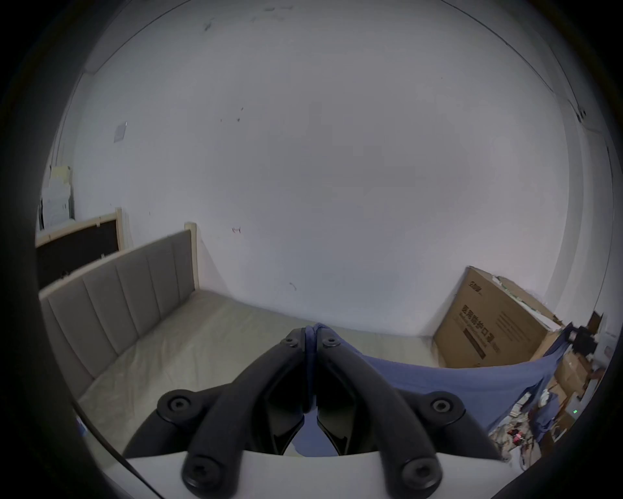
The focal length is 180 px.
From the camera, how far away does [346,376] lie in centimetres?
6.2

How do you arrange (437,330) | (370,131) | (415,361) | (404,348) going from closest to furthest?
(370,131), (415,361), (404,348), (437,330)

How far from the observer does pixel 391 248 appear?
796 millimetres

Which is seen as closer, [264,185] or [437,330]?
[264,185]

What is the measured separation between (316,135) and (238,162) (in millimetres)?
375

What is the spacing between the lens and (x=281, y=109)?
2.168 feet

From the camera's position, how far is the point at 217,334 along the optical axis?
0.695 metres

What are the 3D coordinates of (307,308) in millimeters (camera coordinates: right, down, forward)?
(-26, 310, 941)

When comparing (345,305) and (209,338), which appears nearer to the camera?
(209,338)

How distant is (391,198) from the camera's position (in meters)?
0.732

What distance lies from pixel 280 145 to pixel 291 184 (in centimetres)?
18.2

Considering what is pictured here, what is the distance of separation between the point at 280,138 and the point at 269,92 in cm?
26.2

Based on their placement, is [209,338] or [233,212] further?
[233,212]

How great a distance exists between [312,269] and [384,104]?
84.7 cm

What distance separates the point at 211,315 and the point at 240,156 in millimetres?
784

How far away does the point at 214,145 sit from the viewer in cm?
73.5

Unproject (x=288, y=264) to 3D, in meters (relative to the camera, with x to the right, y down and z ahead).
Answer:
(-0.111, 0.068, 0.878)

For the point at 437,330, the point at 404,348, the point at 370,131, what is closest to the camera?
the point at 370,131

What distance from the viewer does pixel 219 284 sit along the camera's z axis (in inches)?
37.87

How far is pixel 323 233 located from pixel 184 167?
33.10 inches

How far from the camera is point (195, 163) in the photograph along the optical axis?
770mm

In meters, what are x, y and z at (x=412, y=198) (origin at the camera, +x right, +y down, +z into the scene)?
(0.444, -0.227, 0.718)

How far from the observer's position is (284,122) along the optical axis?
0.680 metres
